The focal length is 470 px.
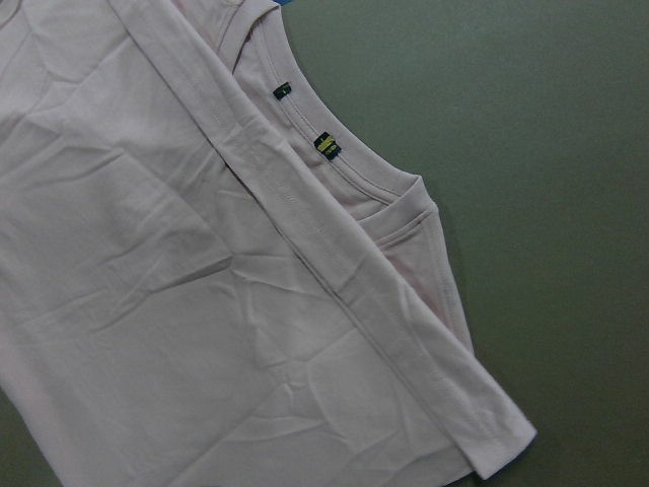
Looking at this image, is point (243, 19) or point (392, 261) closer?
point (392, 261)

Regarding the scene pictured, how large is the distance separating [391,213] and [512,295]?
88 millimetres

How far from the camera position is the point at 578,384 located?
0.273 m

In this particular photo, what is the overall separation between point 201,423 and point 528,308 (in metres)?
0.234

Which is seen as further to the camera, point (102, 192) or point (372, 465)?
point (102, 192)

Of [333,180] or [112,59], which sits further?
[112,59]

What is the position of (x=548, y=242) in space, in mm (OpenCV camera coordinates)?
(131, 1, 277)

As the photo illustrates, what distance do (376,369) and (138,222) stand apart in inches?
7.92

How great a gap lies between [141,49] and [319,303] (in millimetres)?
229

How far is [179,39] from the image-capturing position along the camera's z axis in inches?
13.28

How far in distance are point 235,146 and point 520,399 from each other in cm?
24.3

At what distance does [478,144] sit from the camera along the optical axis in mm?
288

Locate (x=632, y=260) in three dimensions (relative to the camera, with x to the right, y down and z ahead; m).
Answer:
(0.174, 0.010, 0.266)

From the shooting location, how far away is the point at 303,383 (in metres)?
0.314

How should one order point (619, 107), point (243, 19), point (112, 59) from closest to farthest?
point (619, 107) → point (243, 19) → point (112, 59)

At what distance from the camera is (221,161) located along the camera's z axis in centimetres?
32.6

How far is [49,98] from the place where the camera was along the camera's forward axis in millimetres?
368

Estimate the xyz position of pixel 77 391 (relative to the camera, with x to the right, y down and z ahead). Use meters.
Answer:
(-0.190, 0.114, 0.358)

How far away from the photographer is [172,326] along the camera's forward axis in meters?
0.339

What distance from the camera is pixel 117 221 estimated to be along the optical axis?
35.0cm

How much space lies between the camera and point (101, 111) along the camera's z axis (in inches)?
13.96

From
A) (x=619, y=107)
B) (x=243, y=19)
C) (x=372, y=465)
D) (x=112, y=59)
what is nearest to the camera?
(x=619, y=107)

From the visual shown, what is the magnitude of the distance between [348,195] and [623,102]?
16.8 cm
